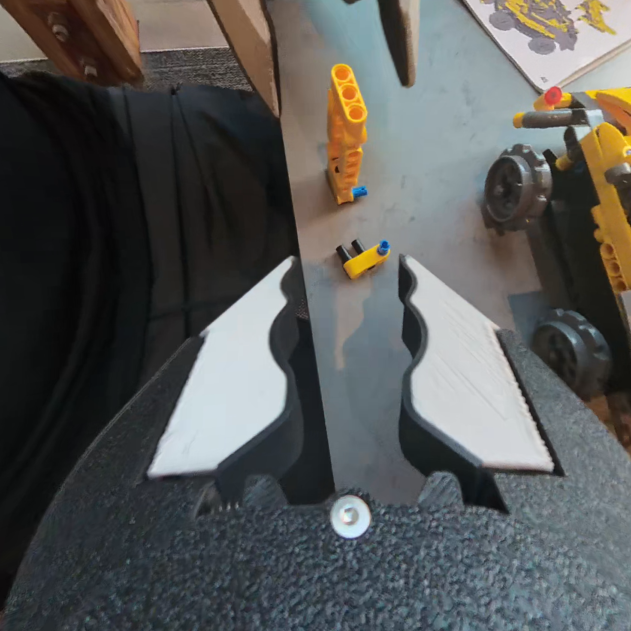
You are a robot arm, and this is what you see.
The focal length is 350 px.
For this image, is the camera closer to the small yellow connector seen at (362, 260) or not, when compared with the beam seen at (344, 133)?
nope

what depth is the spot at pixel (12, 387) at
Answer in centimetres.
19.3

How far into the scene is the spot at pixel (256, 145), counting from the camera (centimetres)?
29.6

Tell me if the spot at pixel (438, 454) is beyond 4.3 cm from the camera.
yep

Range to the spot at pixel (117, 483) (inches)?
2.6

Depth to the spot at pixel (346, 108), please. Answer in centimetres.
11.3

